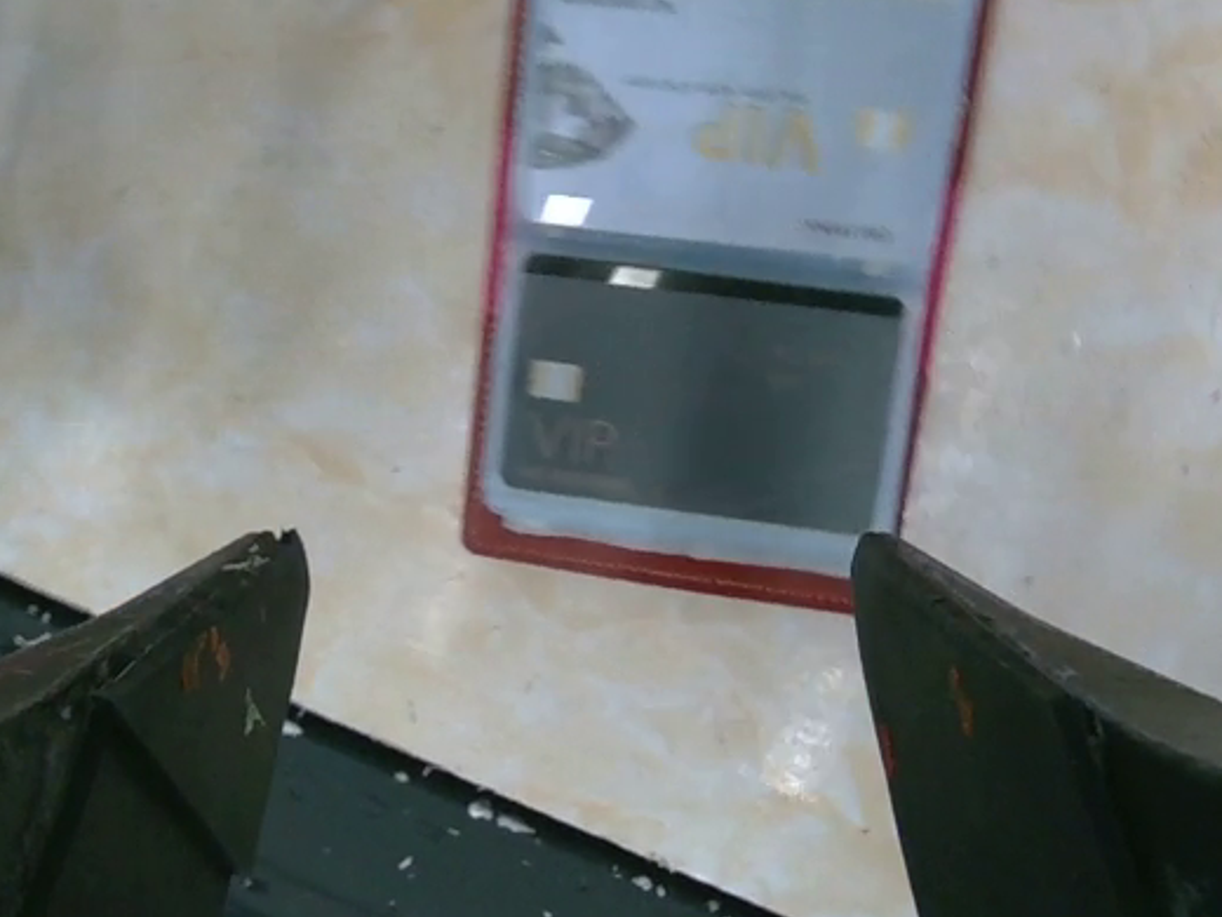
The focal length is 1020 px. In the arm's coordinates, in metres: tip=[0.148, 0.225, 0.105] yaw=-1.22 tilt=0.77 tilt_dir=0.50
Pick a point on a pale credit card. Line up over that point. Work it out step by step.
Pale credit card: at (739, 88)
Spot straight below the gripper: (635, 456)
Offset right in the image ≈ 0.024 m
Offset up in the image ≈ 0.085 m
Image right, in the arm's axes = (cos(yaw), sin(yaw)) = (cos(-1.22), sin(-1.22)) = (0.344, -0.939)
Image up, in the arm's axes = (-sin(yaw), cos(yaw)) = (0.939, 0.344)
Move = offset right × image right + offset up × image up = 0.024 × (0.344, -0.939) + 0.085 × (0.939, 0.344) = (0.088, 0.007) m
Goal = tip + move = (0.148, 0.225) + (0.088, 0.007) = (0.236, 0.232) m
Length of the move = √(0.088² + 0.007²) = 0.088 m
Lined up before moving (within 0.02 m)? 0.088 ≥ 0.02, so no
